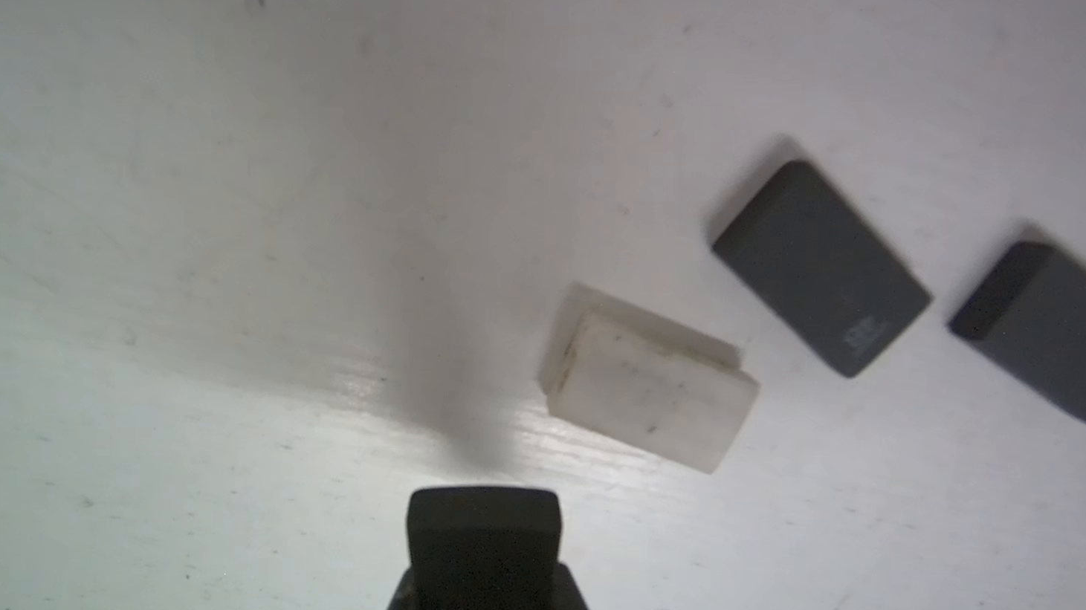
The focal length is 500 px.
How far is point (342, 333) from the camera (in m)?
0.12
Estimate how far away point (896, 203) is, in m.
0.11
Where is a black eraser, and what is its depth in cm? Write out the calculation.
Pixel: (796, 244)
Edges: (753, 198), (894, 338)
Apparent span = sqrt((894 - 753)^2 + (338 - 198)^2) = 199 px
Physical span: about 4.5 cm
Depth = focal length * physical span / apparent span = 500 * 4.5 / 199 = 11.3 cm
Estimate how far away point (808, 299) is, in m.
0.11
